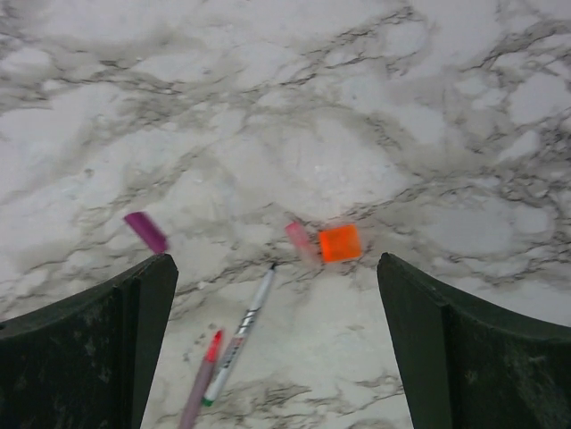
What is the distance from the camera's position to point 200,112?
292 mm

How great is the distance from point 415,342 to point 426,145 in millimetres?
229

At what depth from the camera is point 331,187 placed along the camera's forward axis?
11.66 inches

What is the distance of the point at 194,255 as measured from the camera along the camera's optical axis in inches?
11.71

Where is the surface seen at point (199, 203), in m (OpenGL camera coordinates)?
(-0.075, 0.012, -0.295)

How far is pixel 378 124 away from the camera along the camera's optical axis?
29.4cm

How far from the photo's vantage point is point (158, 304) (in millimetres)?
129

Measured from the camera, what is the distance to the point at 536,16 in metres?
0.292

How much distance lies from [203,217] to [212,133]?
71mm

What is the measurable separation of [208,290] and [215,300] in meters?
0.011

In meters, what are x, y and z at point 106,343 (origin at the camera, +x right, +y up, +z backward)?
(-0.049, -0.034, -0.094)

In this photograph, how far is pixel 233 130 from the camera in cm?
29.3

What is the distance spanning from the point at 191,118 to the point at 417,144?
0.191 meters

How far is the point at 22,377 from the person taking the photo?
65mm

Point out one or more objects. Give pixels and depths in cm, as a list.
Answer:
- pale pink cap (300,239): 29.8 cm
- orange cap (340,242): 28.5 cm
- magenta-purple cap (145,231): 28.7 cm
